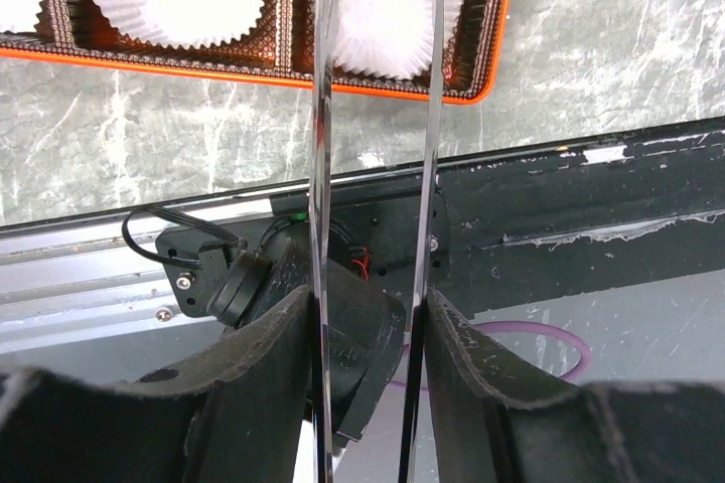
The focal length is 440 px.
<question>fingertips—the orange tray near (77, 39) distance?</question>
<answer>Close to 195 mm.</answer>
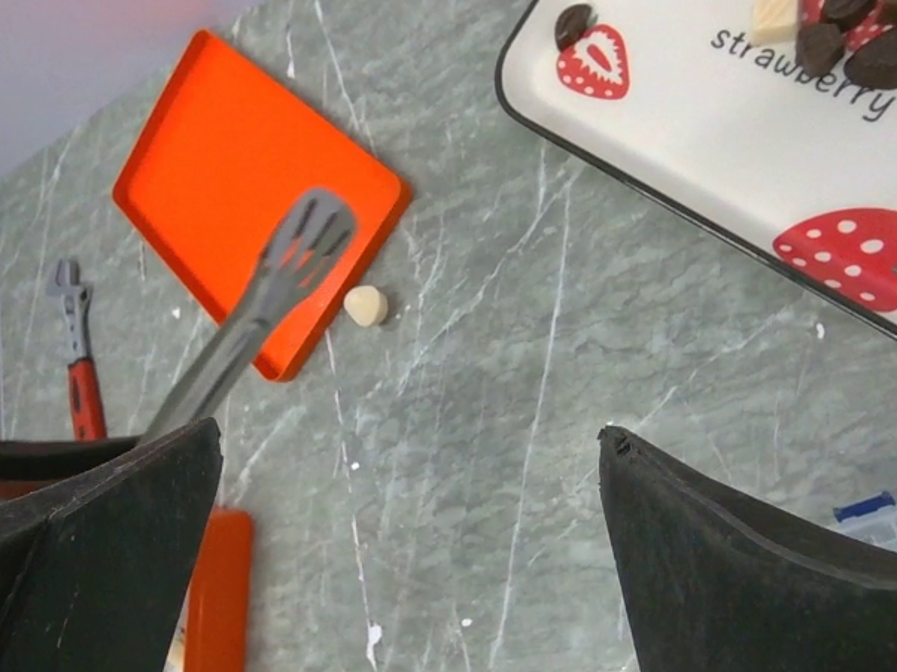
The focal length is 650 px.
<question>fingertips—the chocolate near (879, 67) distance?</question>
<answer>Close to 357 mm.</answer>
